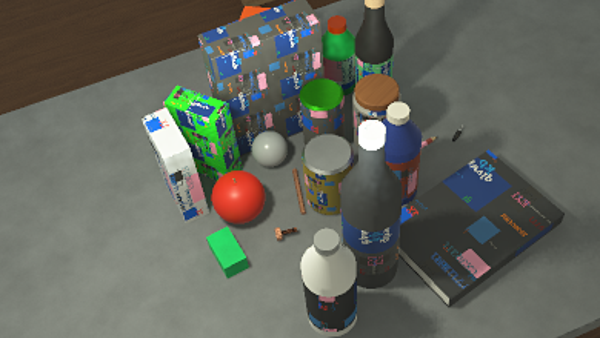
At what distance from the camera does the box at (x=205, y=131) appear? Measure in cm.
Around 105.0 cm.
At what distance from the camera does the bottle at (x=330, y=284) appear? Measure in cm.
Looks like 87.0 cm.
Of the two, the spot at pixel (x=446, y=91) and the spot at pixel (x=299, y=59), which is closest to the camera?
The spot at pixel (x=299, y=59) is the nearer one.
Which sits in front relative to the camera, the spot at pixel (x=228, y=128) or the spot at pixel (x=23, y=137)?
That's the spot at pixel (x=228, y=128).
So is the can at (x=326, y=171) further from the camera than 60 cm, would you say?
yes
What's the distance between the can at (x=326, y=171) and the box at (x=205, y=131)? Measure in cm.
Roughly 18.8 cm in a straight line.
